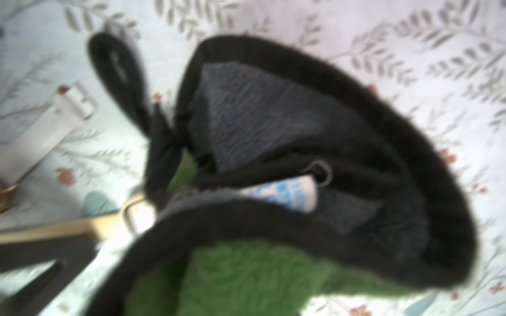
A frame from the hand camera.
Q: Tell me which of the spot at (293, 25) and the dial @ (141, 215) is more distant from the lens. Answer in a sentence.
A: The dial @ (141, 215) is farther.
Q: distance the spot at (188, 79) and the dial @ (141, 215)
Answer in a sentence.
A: They're about 8.6 cm apart.
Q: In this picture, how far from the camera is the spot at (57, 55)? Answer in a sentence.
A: I'd say 8.8 cm.
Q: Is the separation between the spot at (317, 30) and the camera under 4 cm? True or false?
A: False.
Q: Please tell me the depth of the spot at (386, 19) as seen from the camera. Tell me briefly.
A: 8.7 cm, roughly.
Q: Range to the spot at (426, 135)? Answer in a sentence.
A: It's about 10.4 cm away.
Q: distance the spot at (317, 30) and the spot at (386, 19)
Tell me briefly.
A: Close to 3.4 cm.
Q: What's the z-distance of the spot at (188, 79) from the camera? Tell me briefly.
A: About 9.2 cm from the camera.
